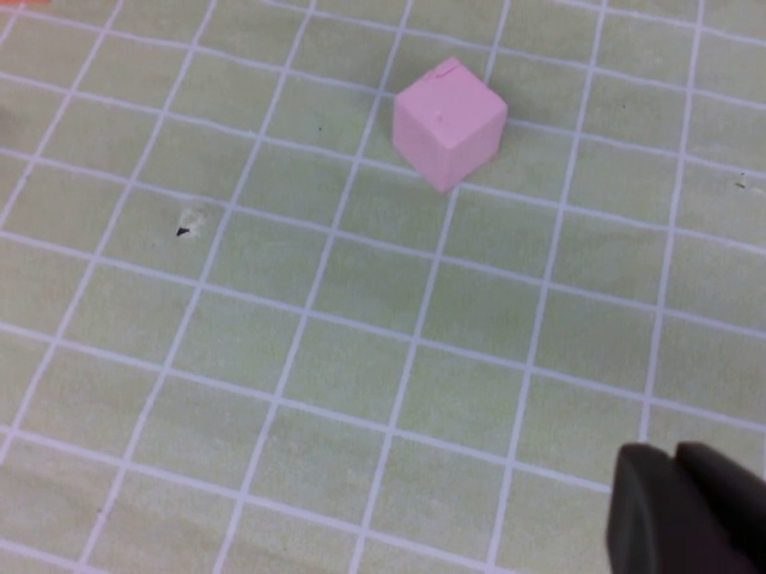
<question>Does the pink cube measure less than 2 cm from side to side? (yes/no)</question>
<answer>No.</answer>
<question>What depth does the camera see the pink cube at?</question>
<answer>About 31.1 cm.</answer>
